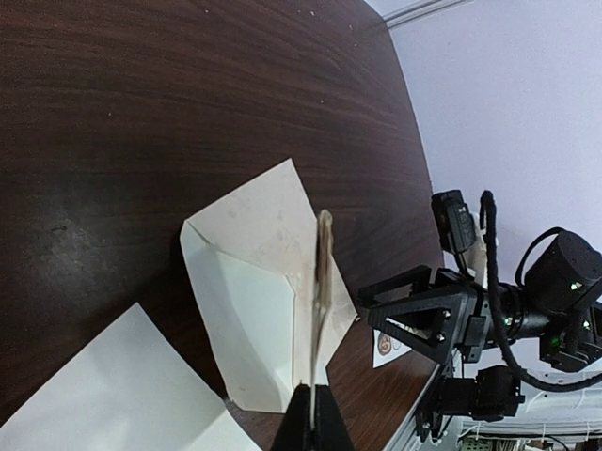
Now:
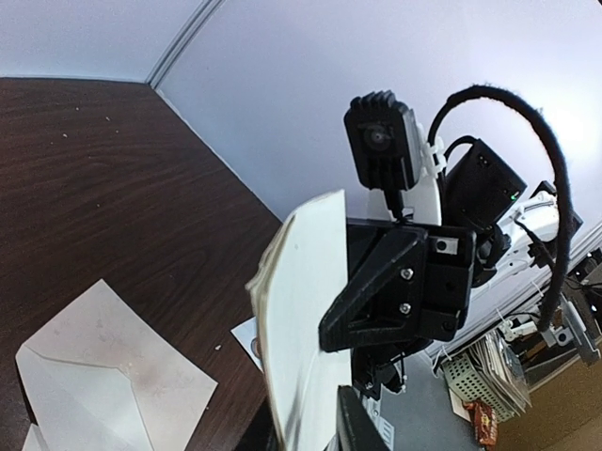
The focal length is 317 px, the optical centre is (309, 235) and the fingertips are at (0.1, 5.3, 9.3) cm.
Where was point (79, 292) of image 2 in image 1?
[267, 168]
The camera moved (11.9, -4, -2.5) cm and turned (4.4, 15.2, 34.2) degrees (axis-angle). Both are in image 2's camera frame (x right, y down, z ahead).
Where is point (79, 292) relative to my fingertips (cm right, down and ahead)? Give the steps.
Match in image 1: (267, 168)
Lens distortion: too large to triangulate
Depth by eye ≈ 24.3 cm
Right of the camera ≈ -21.8 cm
Down from the camera ≈ 5.4 cm
Offset = (right, down, depth) − fingertips = (-21.8, 5.4, 24.3) − (0.1, 5.3, 9.3) = (-21.9, 0.1, 15.0) cm
If I closed now, would that point be between the fingertips? no
